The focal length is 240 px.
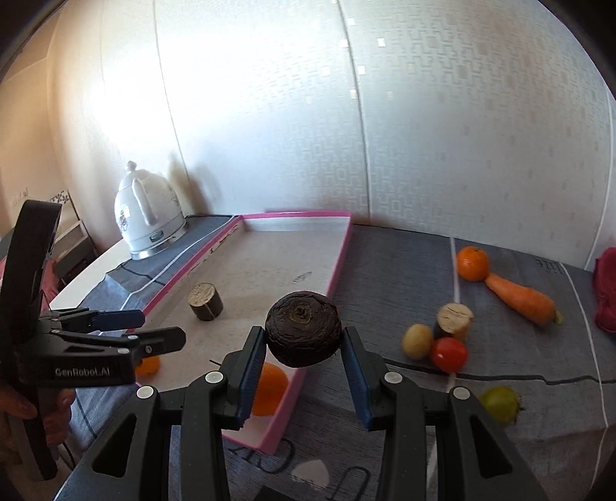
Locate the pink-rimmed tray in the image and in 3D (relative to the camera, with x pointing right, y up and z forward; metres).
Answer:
(339, 262), at (0.037, 0.007, 0.243)

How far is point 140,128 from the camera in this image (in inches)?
16.96

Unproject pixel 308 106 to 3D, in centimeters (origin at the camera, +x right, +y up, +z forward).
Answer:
(0.7, 22.0, 26.7)

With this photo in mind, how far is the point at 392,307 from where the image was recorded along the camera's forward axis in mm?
208

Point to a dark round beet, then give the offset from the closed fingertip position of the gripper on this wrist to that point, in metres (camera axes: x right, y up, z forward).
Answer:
(303, 328), offset (-0.001, 0.008, -0.018)

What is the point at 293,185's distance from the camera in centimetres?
35.9

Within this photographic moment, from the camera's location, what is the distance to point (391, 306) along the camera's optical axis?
0.210m

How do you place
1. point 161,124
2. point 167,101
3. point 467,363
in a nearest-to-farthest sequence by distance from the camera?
point 467,363
point 167,101
point 161,124

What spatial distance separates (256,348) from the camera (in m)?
0.098

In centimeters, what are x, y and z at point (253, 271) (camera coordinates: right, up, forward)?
(-6.2, -0.2, 29.4)

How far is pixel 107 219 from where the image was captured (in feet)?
3.151

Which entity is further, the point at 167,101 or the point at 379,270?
the point at 167,101

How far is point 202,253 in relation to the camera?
0.304 metres

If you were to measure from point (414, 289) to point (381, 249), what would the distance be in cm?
7.9

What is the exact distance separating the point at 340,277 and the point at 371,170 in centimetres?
15.3

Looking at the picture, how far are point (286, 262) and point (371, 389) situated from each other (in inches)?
9.21

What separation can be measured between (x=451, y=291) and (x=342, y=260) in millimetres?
122

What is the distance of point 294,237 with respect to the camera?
1.124 feet

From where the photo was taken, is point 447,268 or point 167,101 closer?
point 447,268
